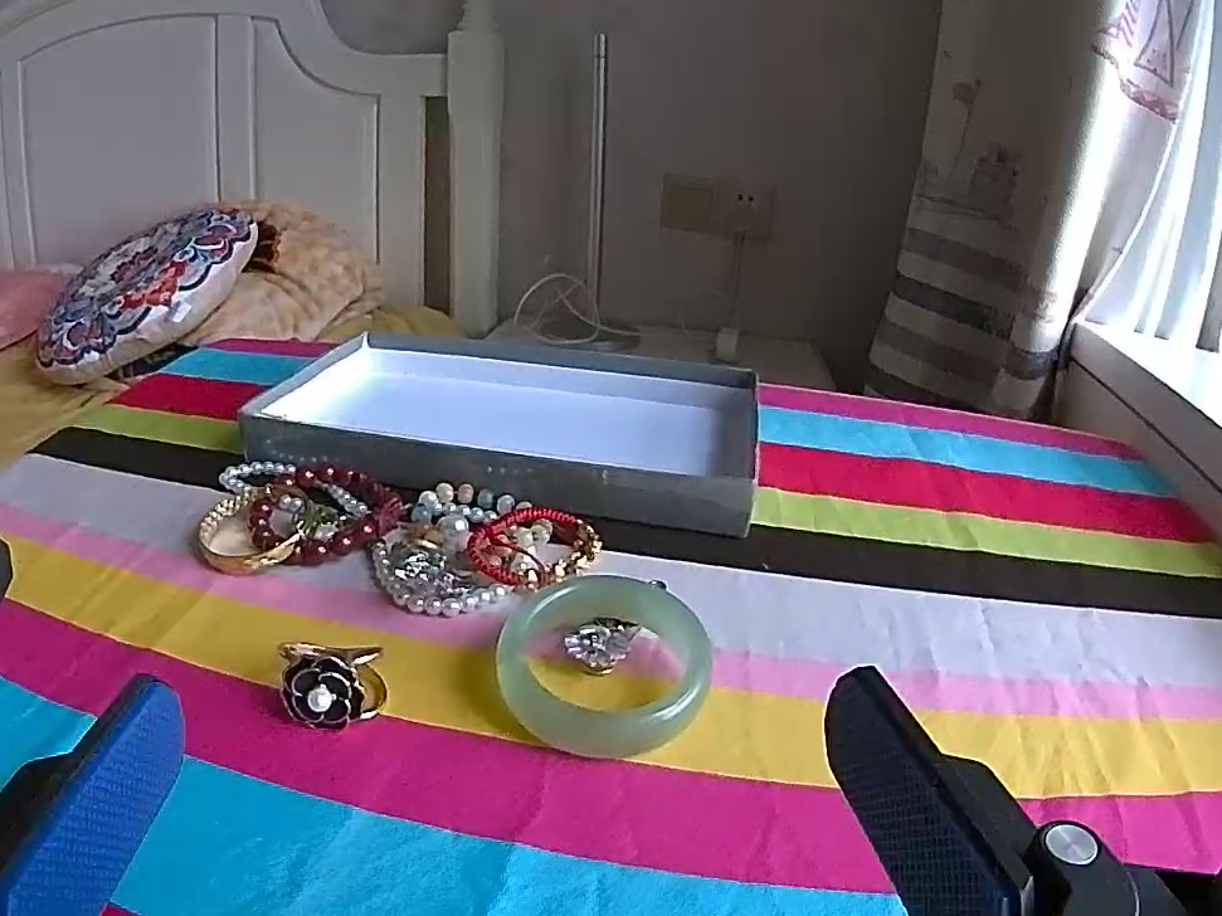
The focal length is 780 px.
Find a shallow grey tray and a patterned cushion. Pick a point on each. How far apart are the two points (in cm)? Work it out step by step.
Shallow grey tray: at (600, 437), depth ≈ 48.6 cm
Patterned cushion: at (160, 278), depth ≈ 94.9 cm
Offset in the image plane ≈ 57.3 cm
Depth offset = 94.9 − 48.6 = 46.3 cm
Distance = √(offset in the image plane² + depth offset²) = √(57.3² + 46.3²) = 73.7 cm
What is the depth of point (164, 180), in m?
1.321
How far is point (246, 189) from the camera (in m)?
1.294
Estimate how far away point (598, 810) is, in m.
0.233
